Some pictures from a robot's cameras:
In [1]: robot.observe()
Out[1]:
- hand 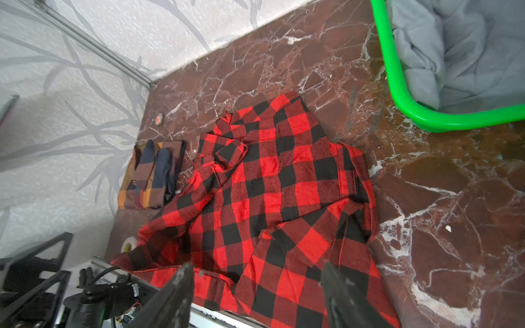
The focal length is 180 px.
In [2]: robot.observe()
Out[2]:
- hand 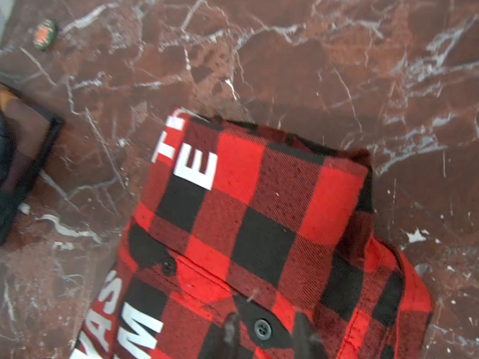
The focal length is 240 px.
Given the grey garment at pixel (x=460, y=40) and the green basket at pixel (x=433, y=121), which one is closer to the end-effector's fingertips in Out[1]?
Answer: The green basket
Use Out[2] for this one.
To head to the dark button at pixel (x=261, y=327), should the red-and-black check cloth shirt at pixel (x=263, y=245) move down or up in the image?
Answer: Down
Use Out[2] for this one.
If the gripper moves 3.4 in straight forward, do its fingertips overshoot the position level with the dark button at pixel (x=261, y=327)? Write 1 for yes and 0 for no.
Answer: 1
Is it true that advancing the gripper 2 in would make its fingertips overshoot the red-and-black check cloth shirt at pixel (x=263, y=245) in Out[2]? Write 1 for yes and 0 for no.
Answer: 0
